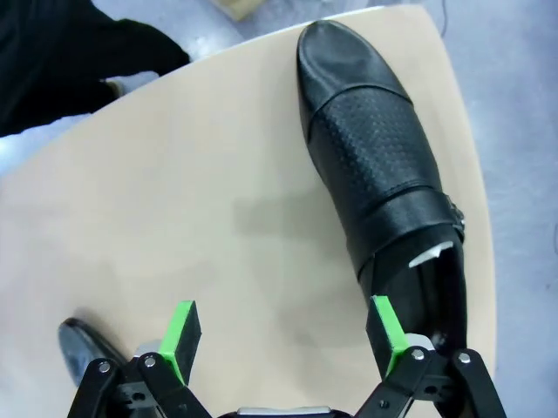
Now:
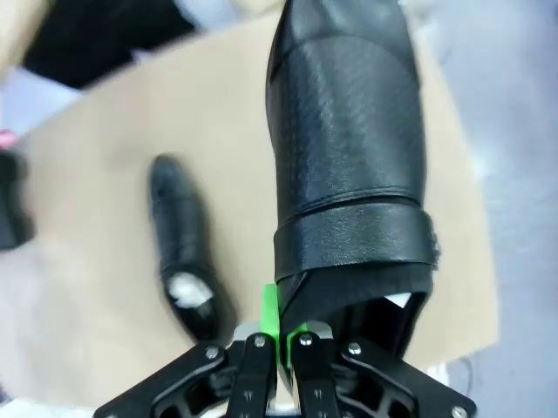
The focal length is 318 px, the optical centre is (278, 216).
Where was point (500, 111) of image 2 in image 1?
[500, 100]
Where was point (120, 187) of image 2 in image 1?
[41, 334]
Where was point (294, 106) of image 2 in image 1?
moved
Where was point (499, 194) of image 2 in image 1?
[494, 195]
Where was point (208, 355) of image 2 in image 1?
on the gripper
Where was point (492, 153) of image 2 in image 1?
[489, 149]
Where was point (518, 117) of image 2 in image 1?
[518, 108]
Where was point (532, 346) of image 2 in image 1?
[521, 343]
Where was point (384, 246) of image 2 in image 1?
moved
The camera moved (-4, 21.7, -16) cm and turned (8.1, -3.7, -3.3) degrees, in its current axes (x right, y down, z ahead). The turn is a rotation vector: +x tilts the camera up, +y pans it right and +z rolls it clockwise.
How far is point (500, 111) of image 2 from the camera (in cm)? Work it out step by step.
Same point in image 1: (500, 100)
Lens distortion: too large to triangulate
Depth by eye ≈ 119.0 cm
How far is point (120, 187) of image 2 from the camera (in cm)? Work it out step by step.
Same point in image 1: (41, 334)
Lens distortion: too large to triangulate
Depth by eye ≈ 45.3 cm
